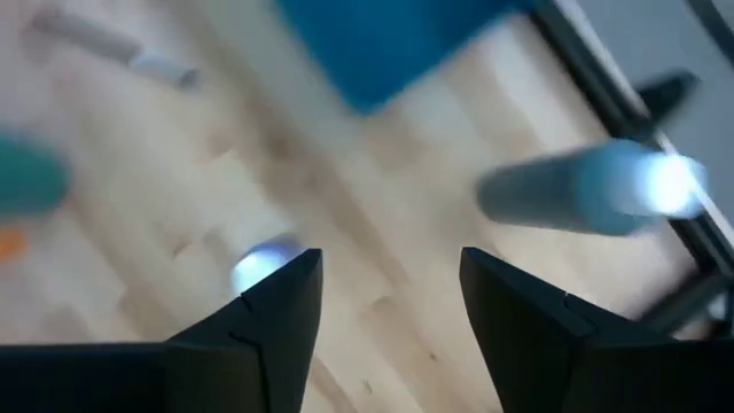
1. How much space is there between your fingertips and the taller grey bottle @ [575, 188] (mm)? Roughly is fine. Tell me briefly.
Estimated at 127 millimetres.
